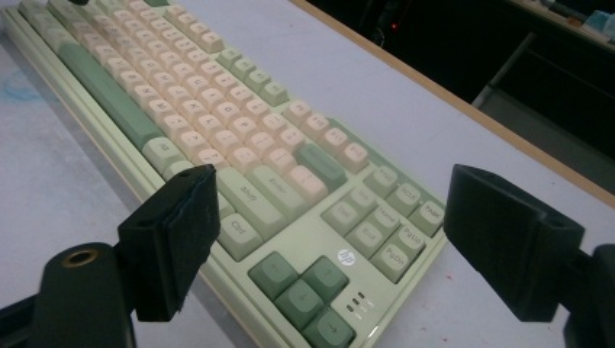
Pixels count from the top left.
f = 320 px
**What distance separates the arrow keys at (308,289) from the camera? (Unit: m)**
0.15 m.

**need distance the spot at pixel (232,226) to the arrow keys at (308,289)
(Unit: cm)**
5 cm.

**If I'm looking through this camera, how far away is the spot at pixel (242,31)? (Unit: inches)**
16 in.

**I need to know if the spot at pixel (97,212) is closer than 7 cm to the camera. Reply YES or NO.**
NO.

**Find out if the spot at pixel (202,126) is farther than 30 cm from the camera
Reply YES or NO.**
NO.

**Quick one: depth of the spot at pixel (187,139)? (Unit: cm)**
20 cm.

